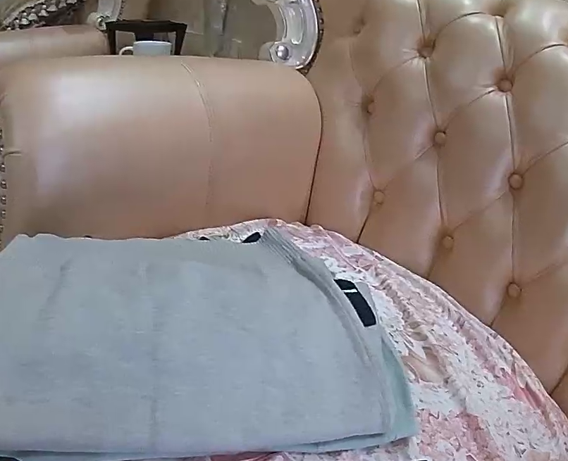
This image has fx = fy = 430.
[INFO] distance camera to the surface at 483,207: 22.1 inches
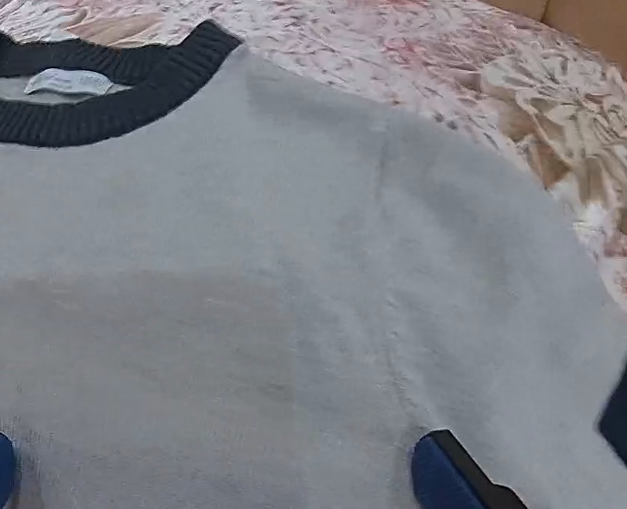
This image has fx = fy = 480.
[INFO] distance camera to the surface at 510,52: 9.4 inches
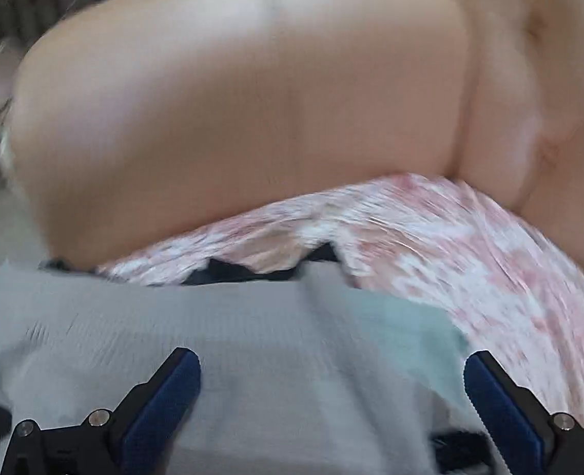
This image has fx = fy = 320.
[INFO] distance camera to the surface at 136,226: 9.6 inches
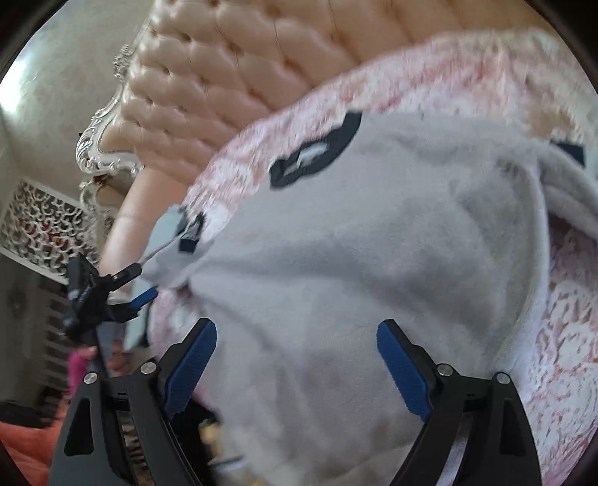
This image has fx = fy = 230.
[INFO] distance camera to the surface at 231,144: 21.6 inches
